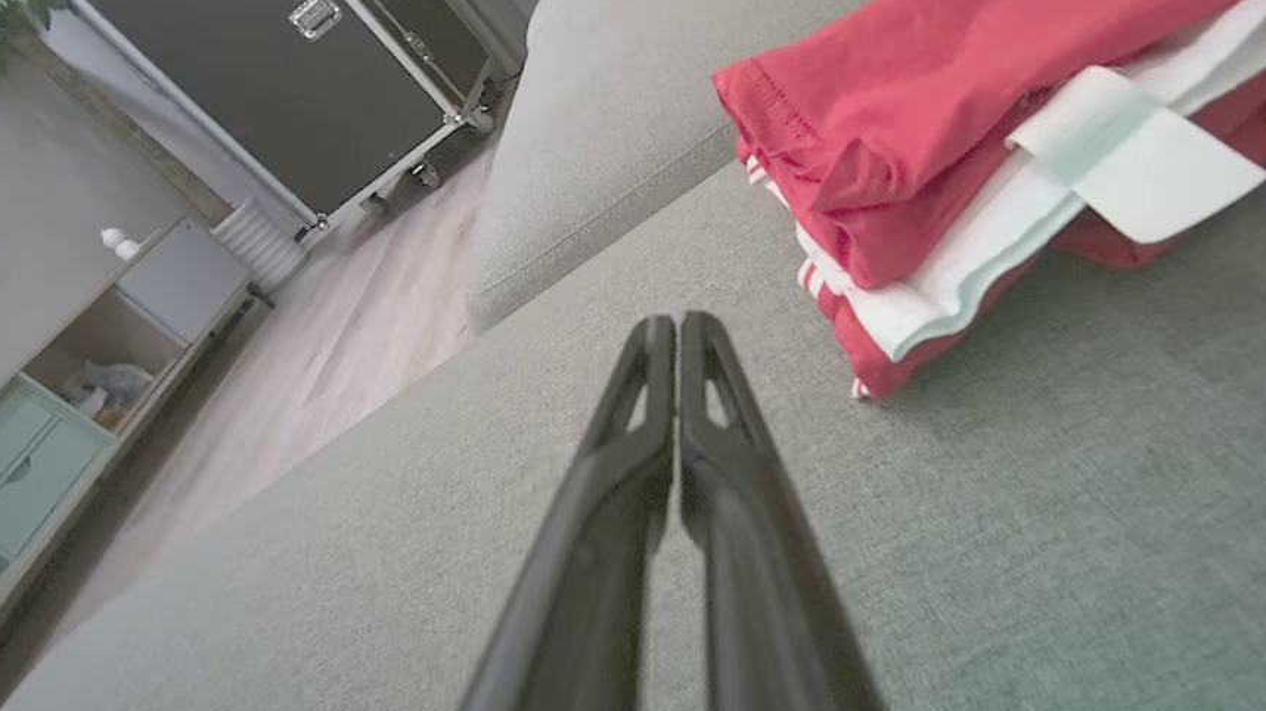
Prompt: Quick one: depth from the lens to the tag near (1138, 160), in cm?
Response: 15.6 cm

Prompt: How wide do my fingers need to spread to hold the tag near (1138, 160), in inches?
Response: 1.1 in

